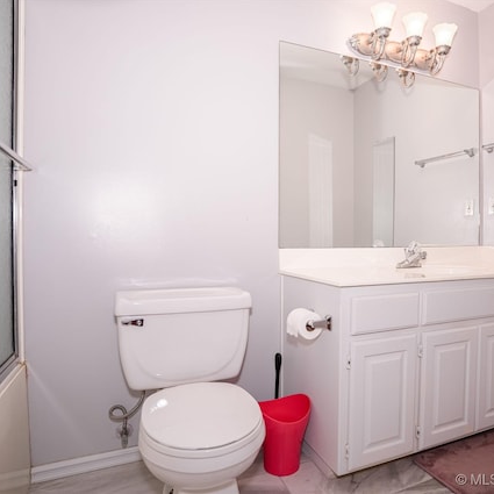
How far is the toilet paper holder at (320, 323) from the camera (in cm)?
142.0
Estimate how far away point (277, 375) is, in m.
1.731
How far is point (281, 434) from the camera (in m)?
1.483
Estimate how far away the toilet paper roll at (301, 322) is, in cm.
145.7
